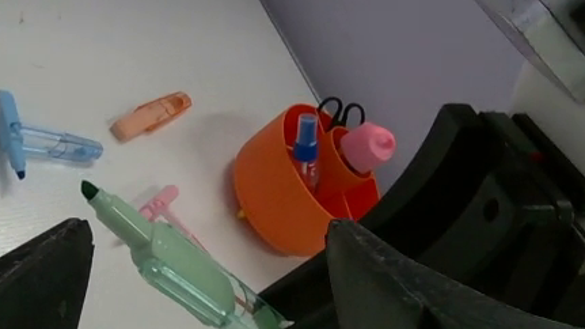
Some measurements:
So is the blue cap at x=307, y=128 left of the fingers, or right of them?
right
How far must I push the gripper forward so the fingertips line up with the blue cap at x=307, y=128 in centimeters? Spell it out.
twenty-four centimetres
